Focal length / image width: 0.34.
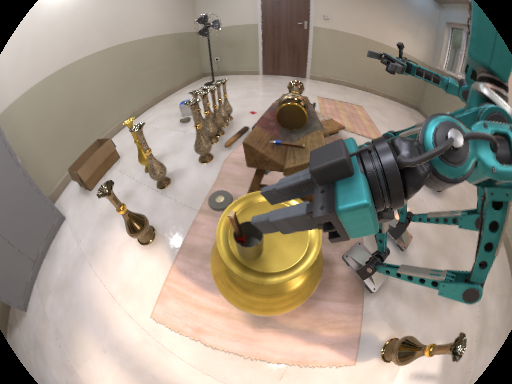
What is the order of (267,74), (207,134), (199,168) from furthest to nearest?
(267,74) → (207,134) → (199,168)

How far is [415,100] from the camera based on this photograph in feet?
6.577

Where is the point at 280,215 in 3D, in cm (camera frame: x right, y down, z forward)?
(2.5, 2.4, 17.7)

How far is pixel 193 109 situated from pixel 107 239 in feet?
2.677

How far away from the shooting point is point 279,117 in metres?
0.555

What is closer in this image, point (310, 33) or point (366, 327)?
point (366, 327)

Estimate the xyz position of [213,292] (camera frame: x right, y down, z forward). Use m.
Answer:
(-0.151, 0.358, 0.540)

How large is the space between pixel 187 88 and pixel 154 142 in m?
1.712

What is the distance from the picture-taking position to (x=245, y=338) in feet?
1.414

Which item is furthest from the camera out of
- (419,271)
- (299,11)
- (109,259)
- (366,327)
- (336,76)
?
(336,76)

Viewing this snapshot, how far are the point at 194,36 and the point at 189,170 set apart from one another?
300.8cm

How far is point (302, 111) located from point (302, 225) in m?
0.465

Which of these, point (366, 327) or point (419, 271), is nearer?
point (419, 271)

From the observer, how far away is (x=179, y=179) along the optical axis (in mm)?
926

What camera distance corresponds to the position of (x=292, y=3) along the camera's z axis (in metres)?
1.542

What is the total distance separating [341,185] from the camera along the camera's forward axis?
5.26 inches

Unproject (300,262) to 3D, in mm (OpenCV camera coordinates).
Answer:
(87, 137, 314)

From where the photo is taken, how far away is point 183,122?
139.3cm

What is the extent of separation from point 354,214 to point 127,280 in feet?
2.742

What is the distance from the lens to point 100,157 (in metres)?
0.928

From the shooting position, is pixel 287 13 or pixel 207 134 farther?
pixel 287 13

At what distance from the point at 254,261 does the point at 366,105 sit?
95.47 inches

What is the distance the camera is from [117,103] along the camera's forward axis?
4.453 ft
